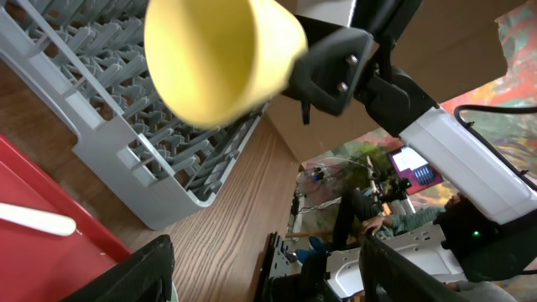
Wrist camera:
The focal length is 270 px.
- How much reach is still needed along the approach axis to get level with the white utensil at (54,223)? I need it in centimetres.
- ~15.9 cm
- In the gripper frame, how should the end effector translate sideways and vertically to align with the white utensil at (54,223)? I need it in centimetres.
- Left by 23.4 cm, down by 12.8 cm
